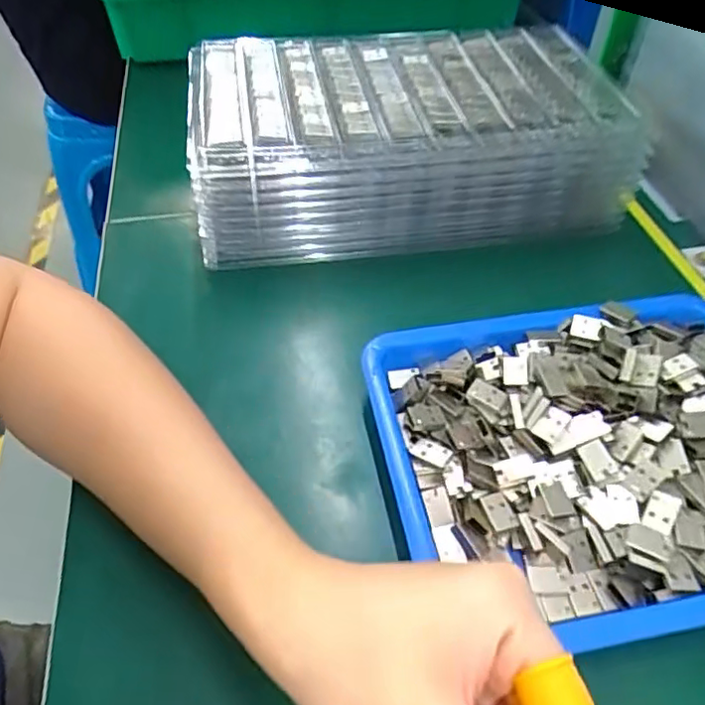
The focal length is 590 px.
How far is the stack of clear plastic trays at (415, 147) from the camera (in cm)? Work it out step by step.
Opposite edges: (185, 156), (644, 124)
Actual size ≈ 33.7 cm
Size in pixels = √((644 - 185)² + (156 - 124)²) = 460 px
Depth = focal length · actual size / size in pixels = 590 · 33.7 / 460 = 43.2 cm
